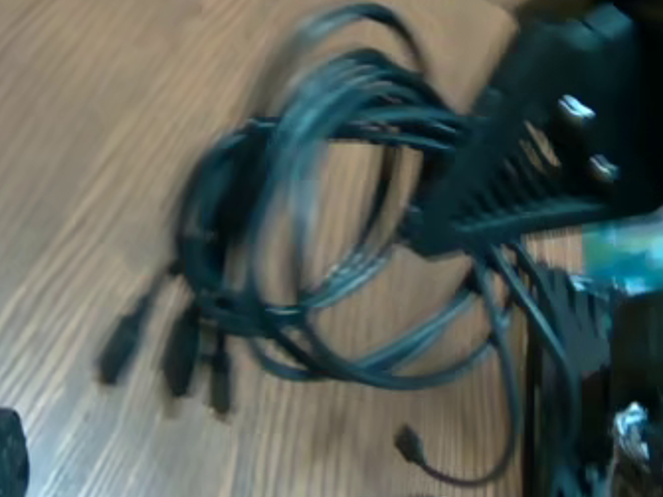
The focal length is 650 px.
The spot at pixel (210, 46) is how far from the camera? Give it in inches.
I'd say 23.1 in.

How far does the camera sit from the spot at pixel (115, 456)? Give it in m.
Somewhere near 0.378 m.

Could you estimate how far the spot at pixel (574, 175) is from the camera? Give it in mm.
Roughly 203 mm.

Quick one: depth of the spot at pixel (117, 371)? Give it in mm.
That's 404 mm.

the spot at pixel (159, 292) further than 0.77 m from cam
no

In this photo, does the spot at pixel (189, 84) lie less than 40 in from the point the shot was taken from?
yes

